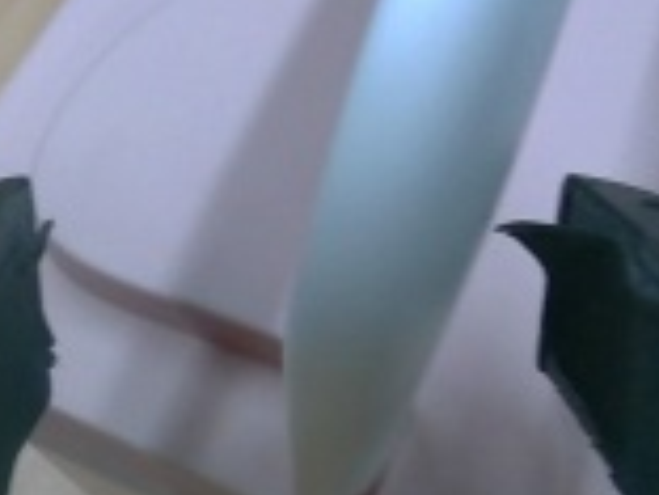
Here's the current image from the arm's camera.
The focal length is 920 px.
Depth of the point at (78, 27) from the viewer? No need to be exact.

18 centimetres

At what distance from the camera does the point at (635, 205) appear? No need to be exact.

10 centimetres

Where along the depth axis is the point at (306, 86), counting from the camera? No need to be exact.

17 centimetres

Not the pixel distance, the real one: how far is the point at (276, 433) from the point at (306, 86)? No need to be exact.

6 centimetres

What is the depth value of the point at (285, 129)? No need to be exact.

16 centimetres

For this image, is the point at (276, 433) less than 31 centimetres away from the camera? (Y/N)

Y

